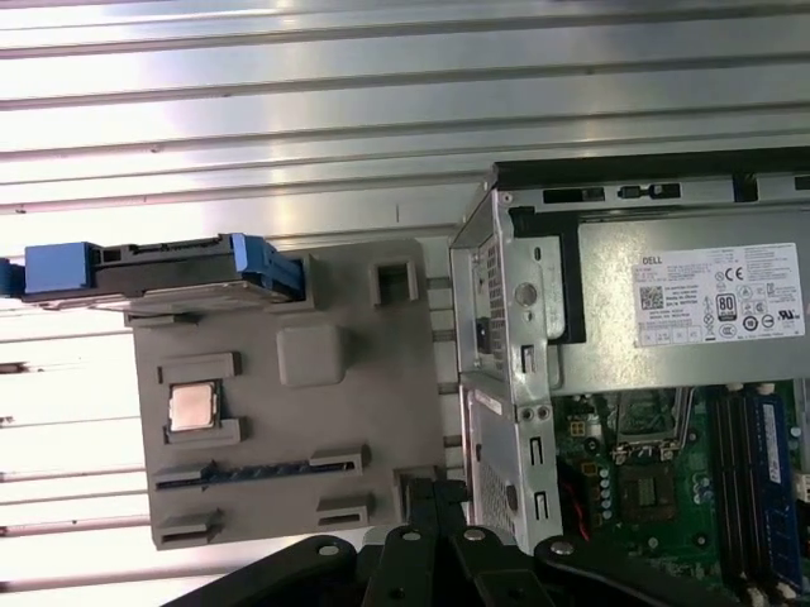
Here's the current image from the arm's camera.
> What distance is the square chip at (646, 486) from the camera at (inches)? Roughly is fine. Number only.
14
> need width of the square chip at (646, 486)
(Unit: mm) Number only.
42
